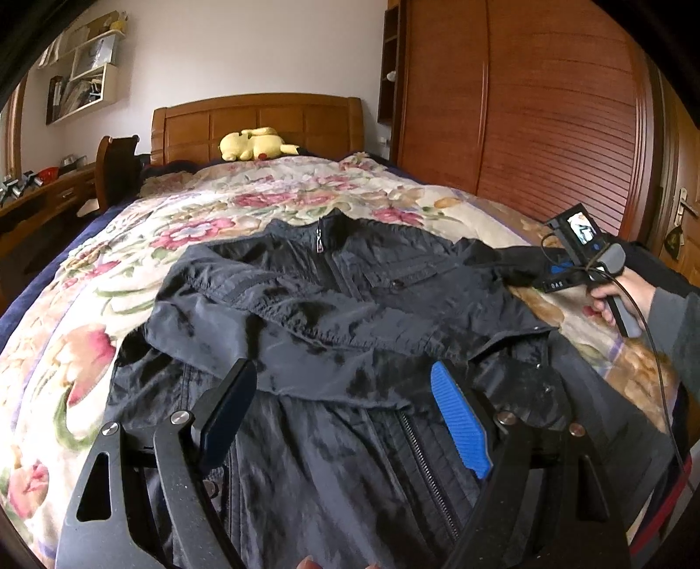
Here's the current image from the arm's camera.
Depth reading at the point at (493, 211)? Approx. 61.7 cm.
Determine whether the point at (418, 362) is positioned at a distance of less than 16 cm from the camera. No.
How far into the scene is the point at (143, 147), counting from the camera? Approx. 118.9 cm.
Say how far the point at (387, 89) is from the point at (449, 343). Approx. 191.0 cm.
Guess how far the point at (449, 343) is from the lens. Approx. 24.7 cm.
